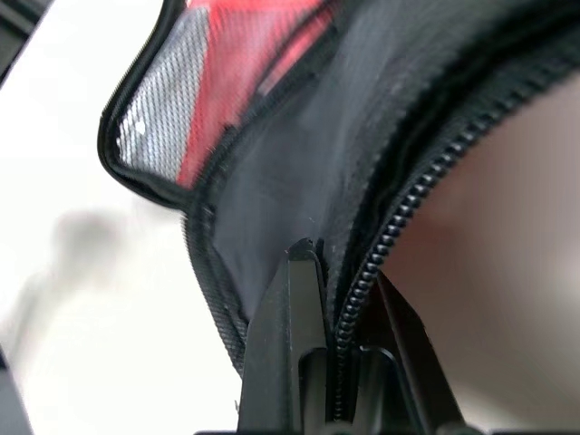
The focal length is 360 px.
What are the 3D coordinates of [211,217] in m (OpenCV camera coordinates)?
(-0.031, 0.000, 0.150)

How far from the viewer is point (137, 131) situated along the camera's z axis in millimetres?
194

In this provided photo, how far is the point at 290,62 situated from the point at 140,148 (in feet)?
0.308

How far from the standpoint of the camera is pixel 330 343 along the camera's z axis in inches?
2.41

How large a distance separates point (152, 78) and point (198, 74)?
3.1cm

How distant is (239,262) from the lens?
128 mm

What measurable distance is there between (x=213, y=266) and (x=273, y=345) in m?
0.080

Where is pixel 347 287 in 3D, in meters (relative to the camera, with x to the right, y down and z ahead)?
(0.012, 0.013, 0.067)

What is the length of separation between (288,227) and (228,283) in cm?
3.3

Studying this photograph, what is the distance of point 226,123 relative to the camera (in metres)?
0.167

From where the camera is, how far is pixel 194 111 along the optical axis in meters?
0.185

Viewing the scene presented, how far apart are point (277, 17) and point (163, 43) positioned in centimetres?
7.7

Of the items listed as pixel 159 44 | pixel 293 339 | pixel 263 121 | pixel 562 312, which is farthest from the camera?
pixel 159 44

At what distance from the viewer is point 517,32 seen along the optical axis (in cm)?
6.0

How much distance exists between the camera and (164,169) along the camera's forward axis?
0.598 feet

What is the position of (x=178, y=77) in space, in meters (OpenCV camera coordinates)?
(-0.059, -0.077, 0.194)

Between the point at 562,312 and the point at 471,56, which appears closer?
the point at 471,56

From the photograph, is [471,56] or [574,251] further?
[574,251]

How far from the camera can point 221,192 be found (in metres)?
0.151

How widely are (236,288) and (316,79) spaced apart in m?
0.083

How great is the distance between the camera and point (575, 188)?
9.5 centimetres

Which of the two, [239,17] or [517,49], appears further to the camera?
[239,17]

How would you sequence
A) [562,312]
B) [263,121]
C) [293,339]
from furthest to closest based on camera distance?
[263,121]
[562,312]
[293,339]
